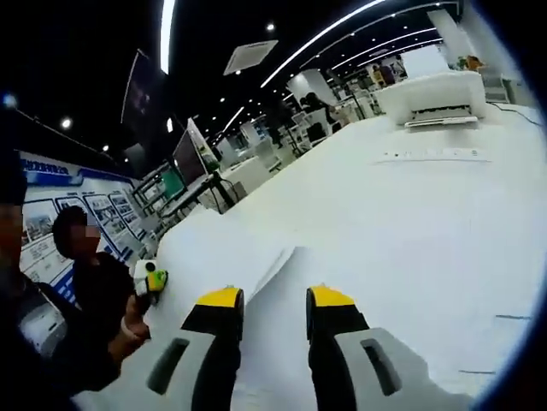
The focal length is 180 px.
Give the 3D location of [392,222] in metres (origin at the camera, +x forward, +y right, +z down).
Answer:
(0.321, 0.251, 0.030)

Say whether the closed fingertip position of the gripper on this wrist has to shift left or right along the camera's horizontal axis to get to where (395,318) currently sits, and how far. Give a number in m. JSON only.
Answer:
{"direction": "right", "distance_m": 0.156}

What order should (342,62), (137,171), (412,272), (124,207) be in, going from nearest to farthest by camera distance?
(412,272) < (137,171) < (124,207) < (342,62)

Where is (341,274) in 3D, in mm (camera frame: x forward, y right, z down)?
(297, 123, 122)

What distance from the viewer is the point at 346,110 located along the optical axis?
286.6cm

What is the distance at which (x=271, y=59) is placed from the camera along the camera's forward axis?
134.76 inches

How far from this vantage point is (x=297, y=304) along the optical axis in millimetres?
293

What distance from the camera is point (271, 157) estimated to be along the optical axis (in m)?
2.902

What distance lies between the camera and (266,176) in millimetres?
2120

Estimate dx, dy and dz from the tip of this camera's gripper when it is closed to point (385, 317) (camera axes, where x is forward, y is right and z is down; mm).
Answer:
(55, 147, 99)

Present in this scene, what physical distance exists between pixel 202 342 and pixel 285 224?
508 millimetres

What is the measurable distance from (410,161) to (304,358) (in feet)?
1.979

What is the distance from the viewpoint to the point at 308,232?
0.461 metres

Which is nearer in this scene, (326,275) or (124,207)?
(326,275)

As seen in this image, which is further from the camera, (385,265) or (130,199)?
(130,199)

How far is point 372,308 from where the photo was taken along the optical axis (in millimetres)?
208

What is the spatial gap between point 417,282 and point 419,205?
0.196 metres

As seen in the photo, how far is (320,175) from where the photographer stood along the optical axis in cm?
73.9

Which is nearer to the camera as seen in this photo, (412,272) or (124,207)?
(412,272)

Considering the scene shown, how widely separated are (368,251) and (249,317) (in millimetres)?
270

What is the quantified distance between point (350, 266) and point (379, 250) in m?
0.064

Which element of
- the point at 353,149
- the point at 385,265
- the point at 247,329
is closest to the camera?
the point at 385,265

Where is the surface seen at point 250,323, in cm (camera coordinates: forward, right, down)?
(30.0, -4.6, 22.6)

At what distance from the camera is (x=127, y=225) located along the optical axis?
2665mm

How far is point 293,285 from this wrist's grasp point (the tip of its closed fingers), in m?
0.234

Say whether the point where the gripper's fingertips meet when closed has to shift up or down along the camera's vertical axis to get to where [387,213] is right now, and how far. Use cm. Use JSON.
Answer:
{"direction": "up", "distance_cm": 4.2}

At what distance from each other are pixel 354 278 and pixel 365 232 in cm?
11.7
